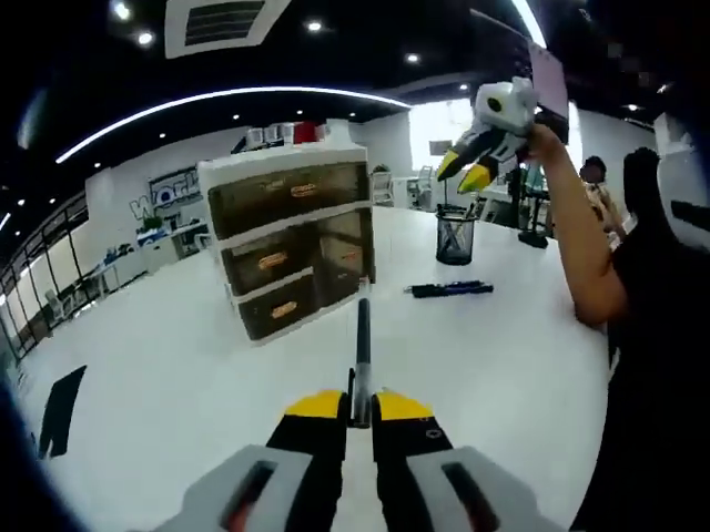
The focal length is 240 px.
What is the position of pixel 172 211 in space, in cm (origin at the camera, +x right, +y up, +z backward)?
(-380.2, 143.9, -345.7)

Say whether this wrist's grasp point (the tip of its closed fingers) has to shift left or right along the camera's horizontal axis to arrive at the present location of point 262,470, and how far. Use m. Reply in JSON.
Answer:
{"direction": "left", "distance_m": 0.024}

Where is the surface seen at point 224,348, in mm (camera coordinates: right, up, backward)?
(-195, -96, -287)

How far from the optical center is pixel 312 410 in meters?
0.082

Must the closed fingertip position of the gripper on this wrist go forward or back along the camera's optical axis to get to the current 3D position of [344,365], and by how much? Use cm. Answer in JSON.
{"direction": "forward", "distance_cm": 12.8}

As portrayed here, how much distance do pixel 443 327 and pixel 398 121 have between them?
587.9cm

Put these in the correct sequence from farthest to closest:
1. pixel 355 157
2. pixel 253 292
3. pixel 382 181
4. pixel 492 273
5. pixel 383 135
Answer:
pixel 383 135 > pixel 382 181 > pixel 492 273 > pixel 355 157 > pixel 253 292

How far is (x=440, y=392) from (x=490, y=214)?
2.449 metres

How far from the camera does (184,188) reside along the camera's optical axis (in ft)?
11.435

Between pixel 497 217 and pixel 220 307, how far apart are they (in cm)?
258.1

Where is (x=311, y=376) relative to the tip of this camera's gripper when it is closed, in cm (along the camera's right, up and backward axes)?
(-5.1, -5.4, -11.6)

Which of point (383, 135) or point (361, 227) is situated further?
point (383, 135)

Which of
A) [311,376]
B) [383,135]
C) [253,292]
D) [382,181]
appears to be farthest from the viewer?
[383,135]

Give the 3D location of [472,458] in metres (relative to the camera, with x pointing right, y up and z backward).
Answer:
(0.032, -0.051, -0.047)

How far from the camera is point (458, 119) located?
11.900ft

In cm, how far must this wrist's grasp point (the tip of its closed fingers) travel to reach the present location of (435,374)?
13.8

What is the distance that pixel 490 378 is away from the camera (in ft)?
0.666

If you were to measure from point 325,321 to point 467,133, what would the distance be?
345 millimetres

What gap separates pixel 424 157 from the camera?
15.076 ft

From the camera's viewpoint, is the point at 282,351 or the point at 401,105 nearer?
the point at 282,351

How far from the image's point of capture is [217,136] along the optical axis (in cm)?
357.1

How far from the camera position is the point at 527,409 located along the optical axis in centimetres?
15.7

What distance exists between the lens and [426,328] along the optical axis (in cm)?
29.4

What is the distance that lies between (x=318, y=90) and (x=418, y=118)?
8.040 ft

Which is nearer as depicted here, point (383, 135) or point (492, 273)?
point (492, 273)

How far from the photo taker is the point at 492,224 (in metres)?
0.732

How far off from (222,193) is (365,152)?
0.689 ft
